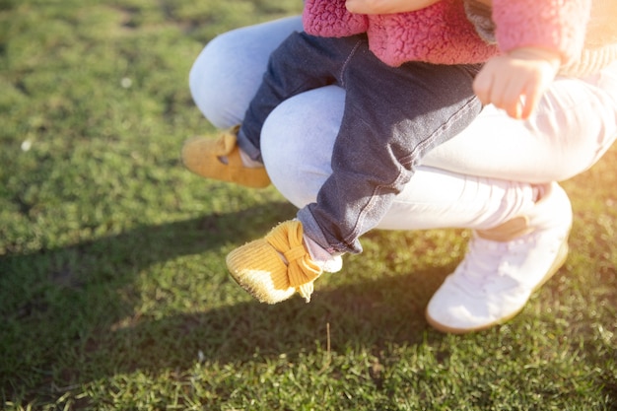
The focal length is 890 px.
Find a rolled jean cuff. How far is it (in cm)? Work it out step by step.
Location: (319, 235)
Endpoints: (296, 215), (356, 253)
Span in the image = √((356 - 296)² + (253 - 215)²) = 71 px
True span ≈ 8.1 cm
Depth = focal length × true span / span in the image = 890 × 8.1 / 71 = 101.5 cm
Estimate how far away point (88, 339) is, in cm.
121.9
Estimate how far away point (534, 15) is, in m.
0.832
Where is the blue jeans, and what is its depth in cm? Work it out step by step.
Location: (365, 127)
Endpoints: (298, 216), (414, 62)
Span in the image = √((414 - 298)² + (216 - 62)²) = 193 px
True span ≈ 21.4 cm
Depth = focal length × true span / span in the image = 890 × 21.4 / 193 = 98.7 cm
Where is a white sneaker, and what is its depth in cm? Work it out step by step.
Location: (505, 268)
Endpoints: (438, 329), (570, 205)
Span in the image = √((570 - 438)² + (329 - 205)²) = 181 px
True span ≈ 24.3 cm
Depth = focal length × true span / span in the image = 890 × 24.3 / 181 = 119.5 cm
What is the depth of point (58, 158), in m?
1.566
